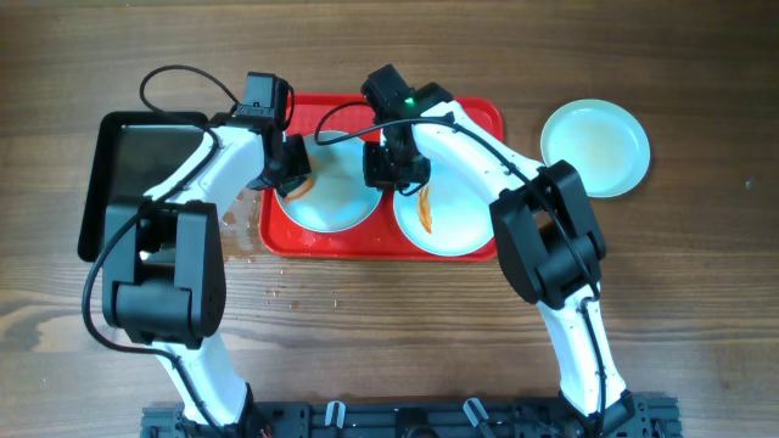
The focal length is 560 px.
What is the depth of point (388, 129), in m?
0.703
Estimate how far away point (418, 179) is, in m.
0.853
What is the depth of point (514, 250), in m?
0.542
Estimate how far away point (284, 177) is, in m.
0.843
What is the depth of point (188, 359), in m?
0.547
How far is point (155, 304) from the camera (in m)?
0.486
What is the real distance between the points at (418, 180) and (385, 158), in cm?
6.3
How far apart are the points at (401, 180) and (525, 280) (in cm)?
33.0
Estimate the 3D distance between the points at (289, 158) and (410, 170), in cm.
17.9
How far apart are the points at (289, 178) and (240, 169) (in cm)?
23.7
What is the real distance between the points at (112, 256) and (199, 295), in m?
0.083
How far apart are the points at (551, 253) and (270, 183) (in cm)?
46.2
